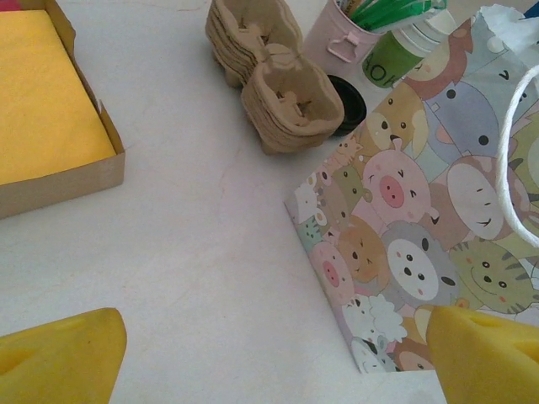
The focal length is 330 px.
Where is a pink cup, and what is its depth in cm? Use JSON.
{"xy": [335, 44], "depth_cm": 45.6}
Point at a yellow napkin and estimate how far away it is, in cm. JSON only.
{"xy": [53, 132], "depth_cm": 30.3}
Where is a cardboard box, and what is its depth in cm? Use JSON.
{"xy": [27, 195], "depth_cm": 26.0}
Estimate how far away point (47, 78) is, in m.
0.322
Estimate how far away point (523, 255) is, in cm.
19.1
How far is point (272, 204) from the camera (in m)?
0.397
